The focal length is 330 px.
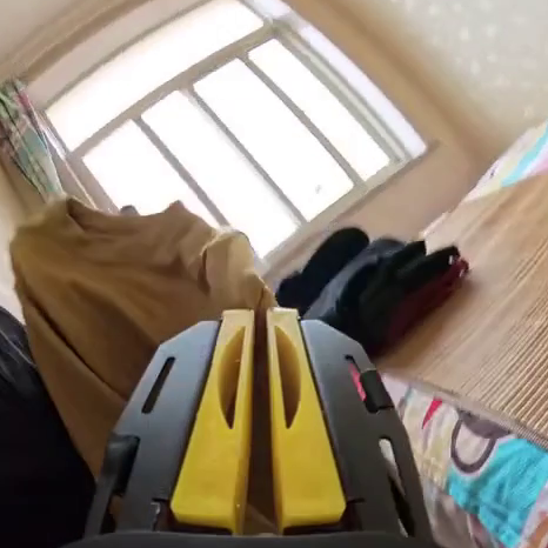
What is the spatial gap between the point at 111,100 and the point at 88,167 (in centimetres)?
57.8

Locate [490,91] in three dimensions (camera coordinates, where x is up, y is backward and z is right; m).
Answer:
(1.143, -1.628, 1.308)

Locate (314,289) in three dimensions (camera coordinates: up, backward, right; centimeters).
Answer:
(-5.0, -107.5, 13.2)

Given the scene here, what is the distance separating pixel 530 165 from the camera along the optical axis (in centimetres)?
106.7

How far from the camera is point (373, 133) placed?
2278 millimetres

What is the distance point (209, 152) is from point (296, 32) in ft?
4.017

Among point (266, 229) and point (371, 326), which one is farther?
point (266, 229)

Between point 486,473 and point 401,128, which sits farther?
point 401,128

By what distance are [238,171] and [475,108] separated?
1647 mm

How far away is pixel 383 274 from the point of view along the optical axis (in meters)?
0.757

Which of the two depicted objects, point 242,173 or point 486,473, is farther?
point 242,173

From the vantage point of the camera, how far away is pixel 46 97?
2223 mm

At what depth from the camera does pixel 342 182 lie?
227.1 cm

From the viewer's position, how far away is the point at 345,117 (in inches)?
91.08

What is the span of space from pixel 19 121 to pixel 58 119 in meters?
0.374

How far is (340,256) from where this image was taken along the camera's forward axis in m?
1.097

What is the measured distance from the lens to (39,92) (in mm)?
2164

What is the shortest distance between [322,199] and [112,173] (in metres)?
1.530

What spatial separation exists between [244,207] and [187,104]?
93.5 centimetres

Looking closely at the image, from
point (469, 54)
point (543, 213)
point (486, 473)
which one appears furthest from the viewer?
point (469, 54)

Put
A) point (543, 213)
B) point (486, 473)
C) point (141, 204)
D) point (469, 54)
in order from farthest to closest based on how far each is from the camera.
1. point (141, 204)
2. point (469, 54)
3. point (543, 213)
4. point (486, 473)

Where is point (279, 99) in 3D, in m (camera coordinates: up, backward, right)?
(1.296, -2.307, 0.050)

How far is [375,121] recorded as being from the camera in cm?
225.6
